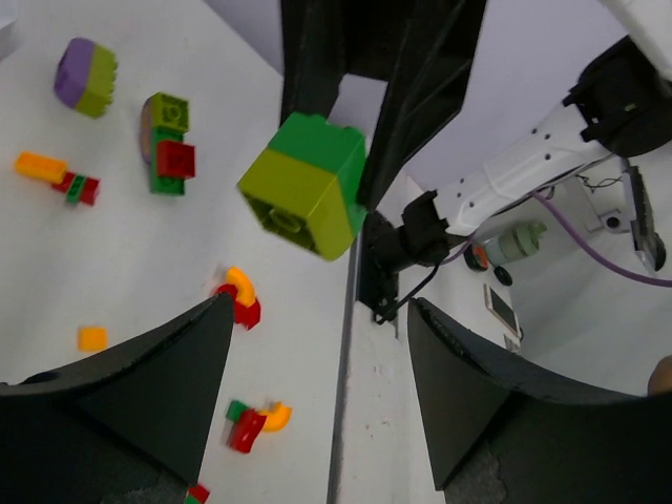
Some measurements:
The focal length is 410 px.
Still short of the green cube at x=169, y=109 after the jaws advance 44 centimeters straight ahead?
No
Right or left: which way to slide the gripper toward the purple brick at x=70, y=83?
Left
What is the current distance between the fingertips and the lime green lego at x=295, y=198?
About 3.9 centimeters
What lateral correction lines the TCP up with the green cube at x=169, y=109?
Left: 16.1 centimeters
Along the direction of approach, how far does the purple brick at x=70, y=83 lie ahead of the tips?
About 25.6 centimeters
